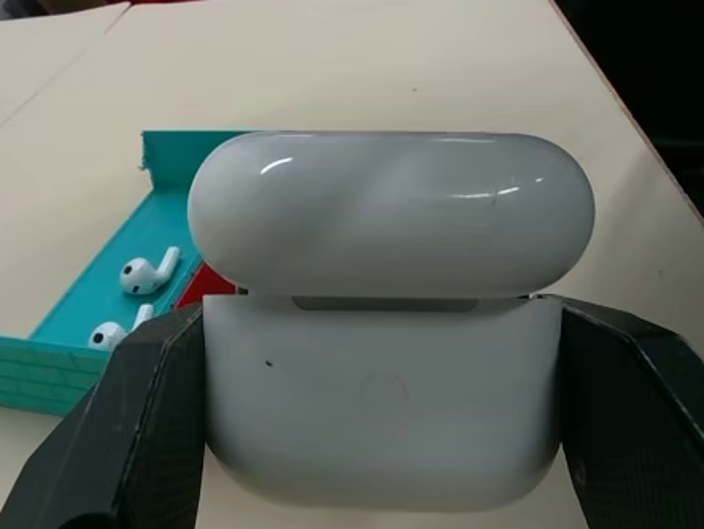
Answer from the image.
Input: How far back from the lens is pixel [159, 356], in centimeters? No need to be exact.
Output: 8 centimeters
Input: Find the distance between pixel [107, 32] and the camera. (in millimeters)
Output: 689 millimeters
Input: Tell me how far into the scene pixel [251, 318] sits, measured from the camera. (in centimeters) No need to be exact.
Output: 8 centimeters
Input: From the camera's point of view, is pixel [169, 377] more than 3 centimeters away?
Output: yes
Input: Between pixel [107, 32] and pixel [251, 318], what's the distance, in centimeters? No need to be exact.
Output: 71 centimeters
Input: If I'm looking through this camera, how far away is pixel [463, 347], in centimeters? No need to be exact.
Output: 8 centimeters
